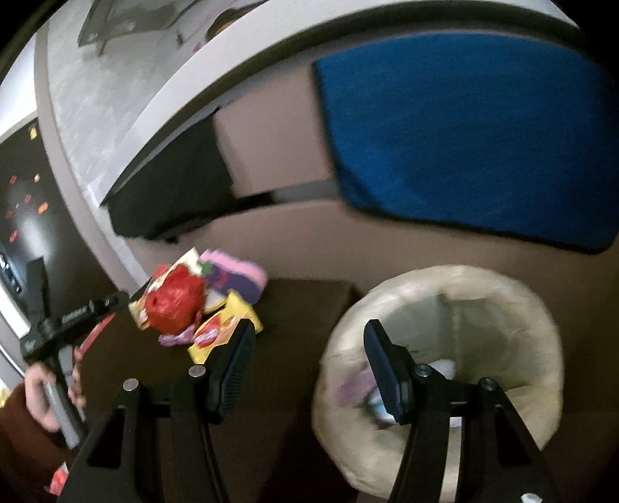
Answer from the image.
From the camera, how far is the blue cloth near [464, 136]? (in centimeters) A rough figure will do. ~15 cm
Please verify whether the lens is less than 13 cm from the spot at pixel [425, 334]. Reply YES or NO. NO
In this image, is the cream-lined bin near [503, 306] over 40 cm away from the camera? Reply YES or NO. NO
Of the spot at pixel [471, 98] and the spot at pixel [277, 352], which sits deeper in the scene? the spot at pixel [277, 352]
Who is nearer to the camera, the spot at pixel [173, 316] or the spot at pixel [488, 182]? the spot at pixel [488, 182]
